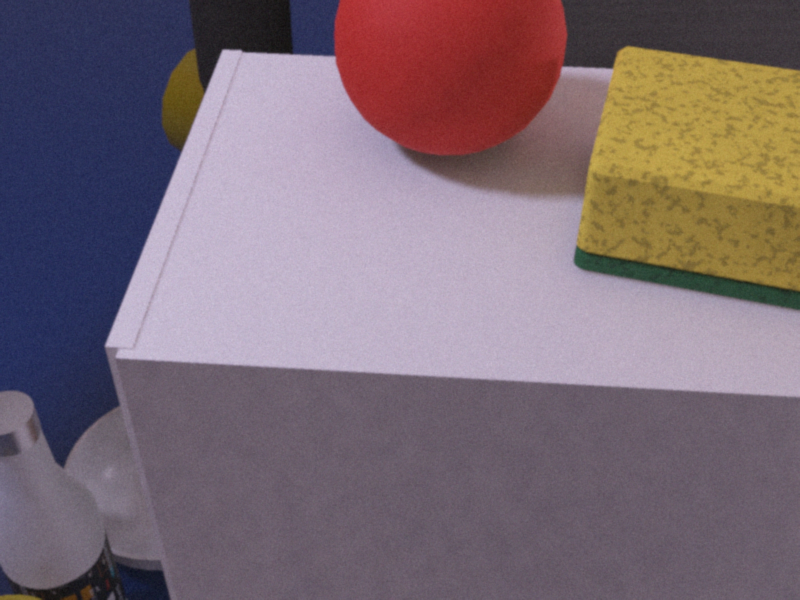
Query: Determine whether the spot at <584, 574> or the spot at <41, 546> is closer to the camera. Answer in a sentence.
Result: The spot at <584, 574> is closer to the camera.
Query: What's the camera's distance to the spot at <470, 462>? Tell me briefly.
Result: Somewhere near 28.7 centimetres.
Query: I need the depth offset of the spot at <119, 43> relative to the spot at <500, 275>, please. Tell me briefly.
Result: Roughly 97.7 centimetres farther from the camera.
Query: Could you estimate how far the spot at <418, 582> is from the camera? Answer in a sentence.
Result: That's 33.0 centimetres.
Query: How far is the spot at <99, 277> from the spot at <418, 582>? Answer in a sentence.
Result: I get 68.6 centimetres.
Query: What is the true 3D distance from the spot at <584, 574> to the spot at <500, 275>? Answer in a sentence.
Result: The distance is about 10.2 centimetres.
